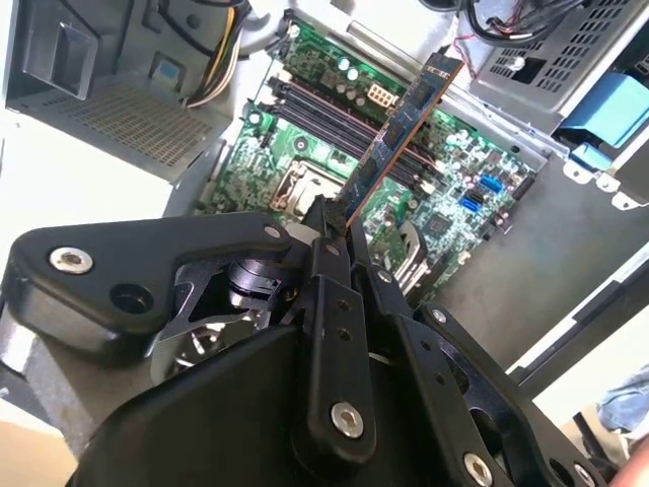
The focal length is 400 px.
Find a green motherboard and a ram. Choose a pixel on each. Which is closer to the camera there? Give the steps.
Green motherboard: at (294, 153), depth ≈ 34.6 cm
Ram: at (402, 132), depth ≈ 14.4 cm
Compare the depths: 14.4 < 34.6
Answer: ram
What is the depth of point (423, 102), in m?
0.140
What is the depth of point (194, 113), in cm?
30.8
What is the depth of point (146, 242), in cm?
8.1
